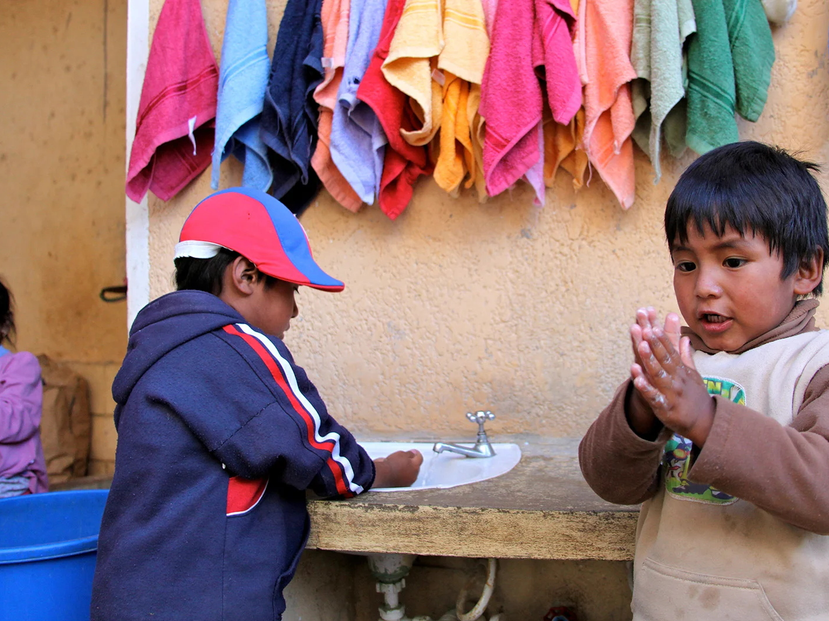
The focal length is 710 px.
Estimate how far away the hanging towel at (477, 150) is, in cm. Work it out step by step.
Opposite edges: (473, 83), (478, 201)
Real size ≈ 31.4 cm
Size in pixels = √((478 - 473)² + (201 - 83)²) = 118 px
Distance from the camera = focal length × real size / size in pixels = 710 × 31.4 / 118 = 188.9 cm
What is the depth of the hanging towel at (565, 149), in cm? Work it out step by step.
Opposite edges: (578, 109), (580, 188)
Real size ≈ 21.2 cm
Size in pixels = √((580 - 578)² + (188 - 109)²) = 79 px
Distance from the camera = focal length × real size / size in pixels = 710 × 21.2 / 79 = 190.5 cm
